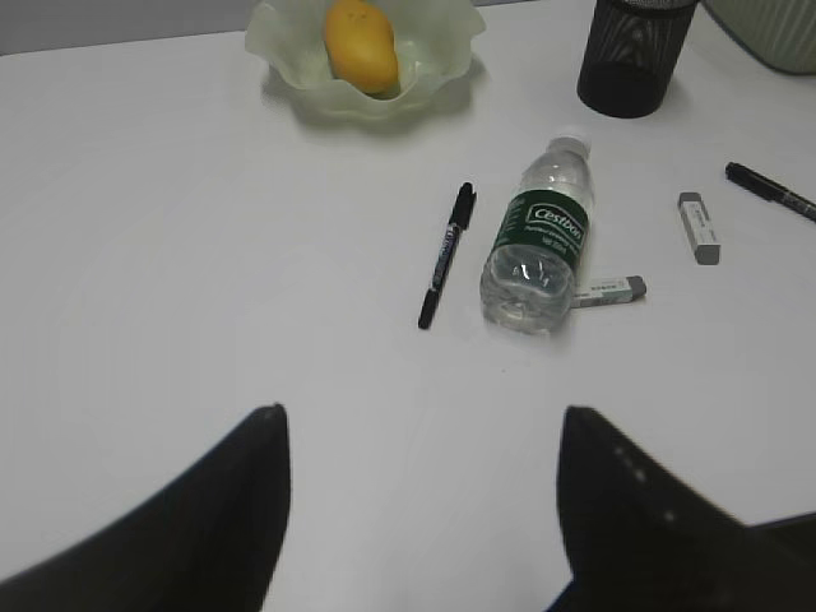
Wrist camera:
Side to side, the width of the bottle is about 5 cm.
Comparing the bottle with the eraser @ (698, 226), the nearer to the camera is the bottle.
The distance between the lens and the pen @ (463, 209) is 48 cm.
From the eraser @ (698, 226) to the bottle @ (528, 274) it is 16 cm.
